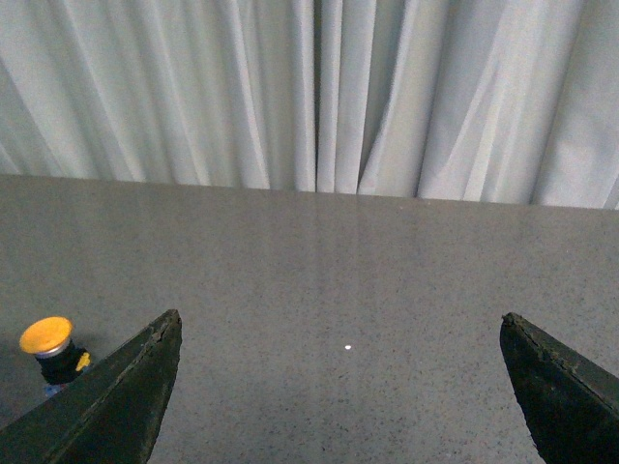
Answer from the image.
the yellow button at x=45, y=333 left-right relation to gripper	left
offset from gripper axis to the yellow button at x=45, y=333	9 inches to the left, then 6 inches down
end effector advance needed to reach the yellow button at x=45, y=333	6 inches
